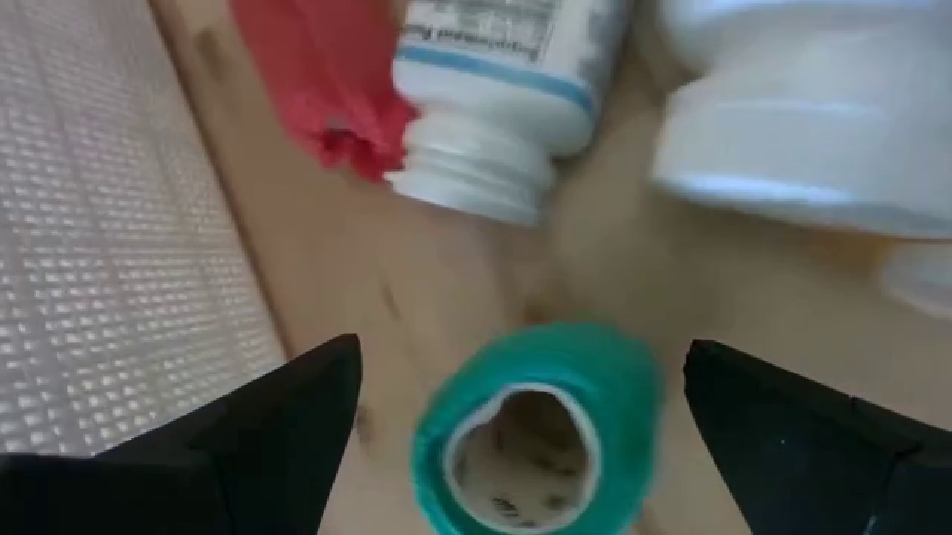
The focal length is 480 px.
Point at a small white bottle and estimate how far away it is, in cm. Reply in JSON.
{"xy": [503, 61], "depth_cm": 11.6}
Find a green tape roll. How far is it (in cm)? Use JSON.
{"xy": [510, 480], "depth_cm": 10.9}
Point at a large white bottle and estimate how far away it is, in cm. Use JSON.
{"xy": [808, 133], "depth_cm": 8.7}
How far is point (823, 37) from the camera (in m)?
0.082
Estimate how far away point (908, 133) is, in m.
0.083
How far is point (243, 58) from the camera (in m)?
0.185
